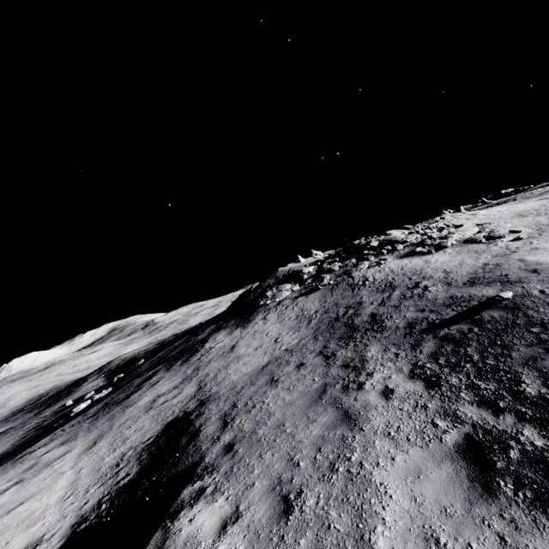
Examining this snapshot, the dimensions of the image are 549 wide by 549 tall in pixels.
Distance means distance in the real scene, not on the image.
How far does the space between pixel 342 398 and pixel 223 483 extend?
332 cm

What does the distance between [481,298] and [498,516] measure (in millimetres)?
7872

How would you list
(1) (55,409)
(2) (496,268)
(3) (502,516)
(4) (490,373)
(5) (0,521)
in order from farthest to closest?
1. (1) (55,409)
2. (2) (496,268)
3. (5) (0,521)
4. (4) (490,373)
5. (3) (502,516)

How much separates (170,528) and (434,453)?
15.4ft

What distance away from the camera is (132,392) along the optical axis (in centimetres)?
1417

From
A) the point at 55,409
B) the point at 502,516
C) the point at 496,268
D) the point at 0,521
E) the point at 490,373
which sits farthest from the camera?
the point at 55,409

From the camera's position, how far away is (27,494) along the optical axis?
8336mm

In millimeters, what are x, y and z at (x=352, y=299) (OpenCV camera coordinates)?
(4291, 1399, 15172)

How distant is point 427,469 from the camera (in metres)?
4.21

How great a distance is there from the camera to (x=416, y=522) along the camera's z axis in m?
3.52

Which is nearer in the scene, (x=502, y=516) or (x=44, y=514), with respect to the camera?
(x=502, y=516)

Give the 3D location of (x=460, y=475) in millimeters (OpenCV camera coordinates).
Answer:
(2682, 2905, 3965)

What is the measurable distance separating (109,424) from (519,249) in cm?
2078

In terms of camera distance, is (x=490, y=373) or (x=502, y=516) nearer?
(x=502, y=516)

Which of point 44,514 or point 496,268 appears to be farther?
point 496,268

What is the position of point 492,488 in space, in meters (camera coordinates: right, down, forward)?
(2.90, 2.85, 3.65)

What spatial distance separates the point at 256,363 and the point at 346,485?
8145mm

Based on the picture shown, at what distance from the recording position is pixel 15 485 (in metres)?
9.03

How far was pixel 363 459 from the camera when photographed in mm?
4816

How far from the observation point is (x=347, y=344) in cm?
1047

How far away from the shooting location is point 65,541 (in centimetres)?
652

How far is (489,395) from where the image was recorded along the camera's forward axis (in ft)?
17.8

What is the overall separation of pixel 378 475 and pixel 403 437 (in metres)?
0.98
